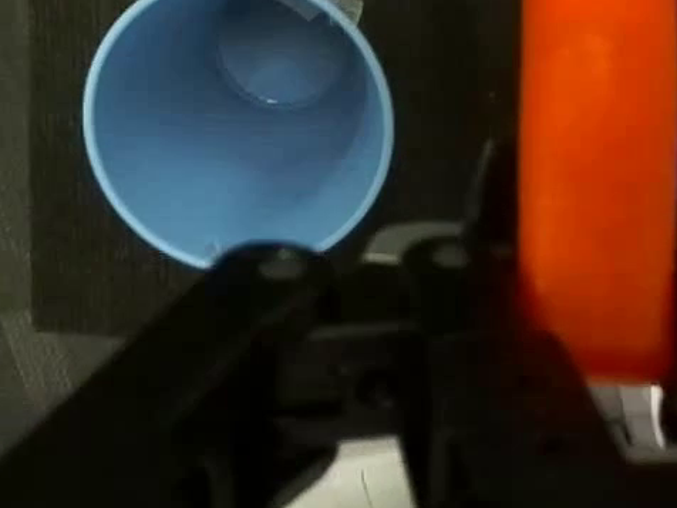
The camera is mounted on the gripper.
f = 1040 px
A string stretched from pixel (541, 154) to pixel (566, 97) would measure 8 millimeters.
Straight-line distance, pixel (474, 279) to pixel (24, 423): 1549 millimeters.
Looking through the camera, pixel (472, 308) is about 123 millimeters away.
From the look of it, pixel (474, 279) is 131 millimeters from the camera.
